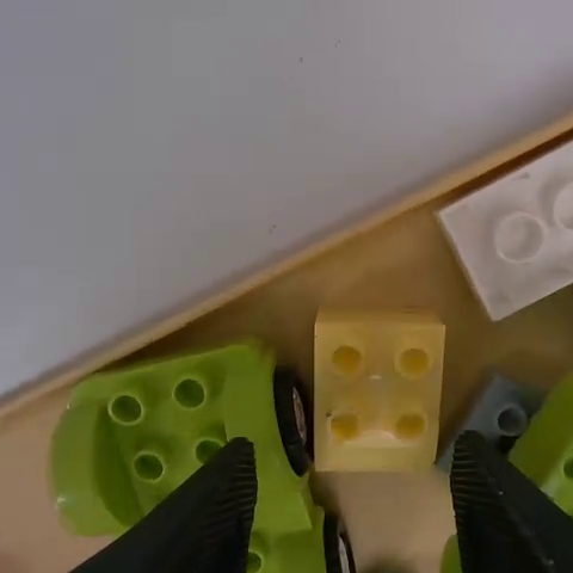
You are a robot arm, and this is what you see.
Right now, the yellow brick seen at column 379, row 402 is 1 inch from the gripper tips.
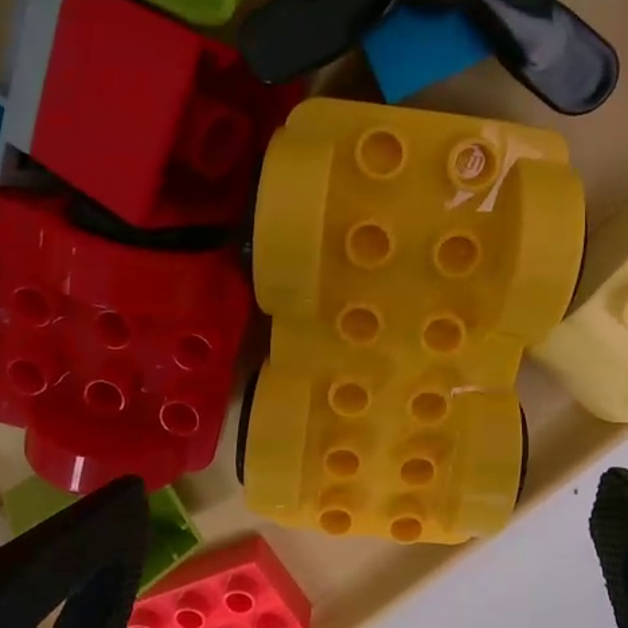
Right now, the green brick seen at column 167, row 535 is 3 inches from the gripper tips.
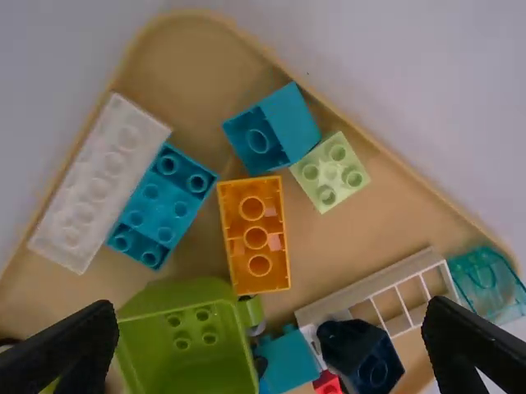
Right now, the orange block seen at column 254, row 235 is 3 inches from the gripper tips.
